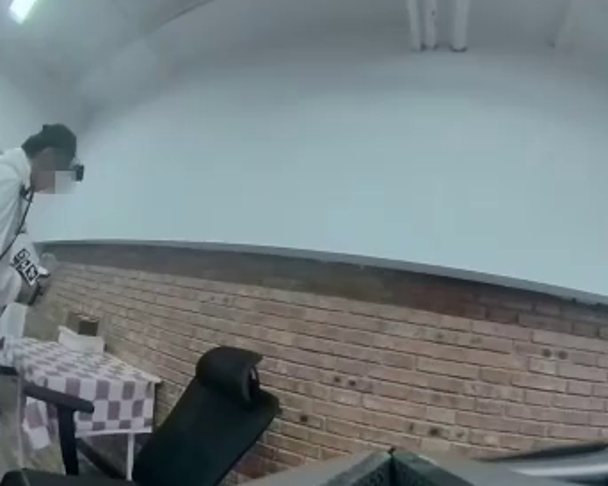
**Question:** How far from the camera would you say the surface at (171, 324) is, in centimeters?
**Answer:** 136.8 centimeters.

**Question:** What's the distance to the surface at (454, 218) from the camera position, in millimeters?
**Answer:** 884 millimeters.

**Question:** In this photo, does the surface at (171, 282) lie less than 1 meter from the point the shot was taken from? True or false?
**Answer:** False.

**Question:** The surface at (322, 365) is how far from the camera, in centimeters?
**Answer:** 97.1 centimeters.

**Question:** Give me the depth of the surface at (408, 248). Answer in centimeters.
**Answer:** 90.3 centimeters.

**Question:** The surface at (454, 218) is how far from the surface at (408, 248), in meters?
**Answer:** 0.208 meters.

